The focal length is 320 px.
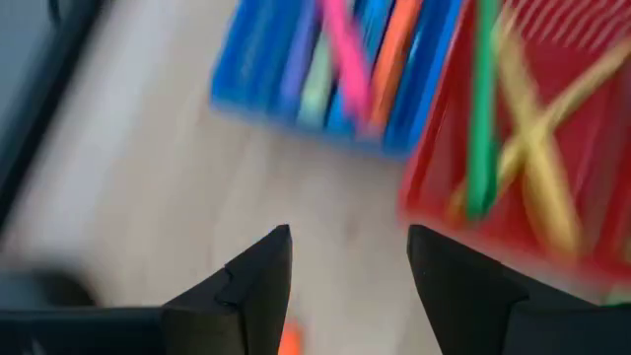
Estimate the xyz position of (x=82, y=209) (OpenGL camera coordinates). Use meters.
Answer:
(-0.167, -0.020, -0.224)

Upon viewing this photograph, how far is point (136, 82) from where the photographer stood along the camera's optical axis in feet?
0.784

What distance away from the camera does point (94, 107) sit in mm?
239

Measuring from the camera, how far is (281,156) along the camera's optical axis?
212 mm

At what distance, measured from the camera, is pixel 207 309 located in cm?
5.7

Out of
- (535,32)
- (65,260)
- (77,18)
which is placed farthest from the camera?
(77,18)

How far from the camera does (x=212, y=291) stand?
0.210 ft

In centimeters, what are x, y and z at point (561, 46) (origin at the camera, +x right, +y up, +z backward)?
(14.5, 8.0, -18.8)

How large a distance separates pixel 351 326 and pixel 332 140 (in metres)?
0.114

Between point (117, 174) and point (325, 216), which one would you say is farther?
point (117, 174)

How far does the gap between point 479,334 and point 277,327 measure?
4.9 centimetres

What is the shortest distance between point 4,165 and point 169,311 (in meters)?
0.289

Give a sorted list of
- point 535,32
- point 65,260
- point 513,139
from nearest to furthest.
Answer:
point 513,139 < point 535,32 < point 65,260

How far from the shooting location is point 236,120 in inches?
8.74

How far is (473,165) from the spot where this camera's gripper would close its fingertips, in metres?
0.095

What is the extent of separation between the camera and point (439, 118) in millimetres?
189

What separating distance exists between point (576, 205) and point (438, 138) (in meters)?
0.083

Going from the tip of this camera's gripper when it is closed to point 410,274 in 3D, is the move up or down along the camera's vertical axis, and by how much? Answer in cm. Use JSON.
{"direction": "down", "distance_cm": 3.6}

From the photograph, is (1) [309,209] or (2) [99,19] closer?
(1) [309,209]

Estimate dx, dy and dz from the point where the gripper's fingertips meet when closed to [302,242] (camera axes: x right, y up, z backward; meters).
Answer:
(-0.020, -0.019, -0.091)

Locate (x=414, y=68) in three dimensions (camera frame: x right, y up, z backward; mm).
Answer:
(51, 60, -169)

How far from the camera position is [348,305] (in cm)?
18.8

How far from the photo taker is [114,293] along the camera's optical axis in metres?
0.211

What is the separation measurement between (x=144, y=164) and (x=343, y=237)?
0.150 metres

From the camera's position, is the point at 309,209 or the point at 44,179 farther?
the point at 44,179

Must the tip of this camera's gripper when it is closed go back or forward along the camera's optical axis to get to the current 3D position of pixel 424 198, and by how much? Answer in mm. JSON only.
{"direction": "forward", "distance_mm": 78}

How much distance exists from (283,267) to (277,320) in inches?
0.55
